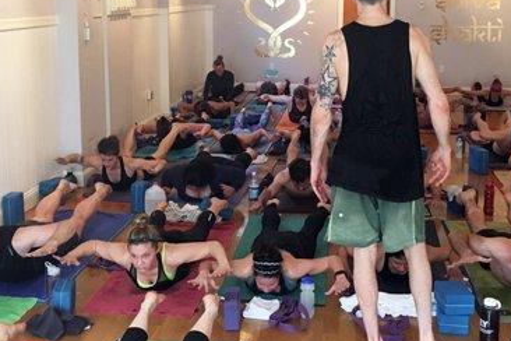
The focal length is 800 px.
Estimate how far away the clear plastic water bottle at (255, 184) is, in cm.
772.5
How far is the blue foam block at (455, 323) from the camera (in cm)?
493.8
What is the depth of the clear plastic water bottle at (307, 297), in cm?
519.5
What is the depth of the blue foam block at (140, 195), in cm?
740.2
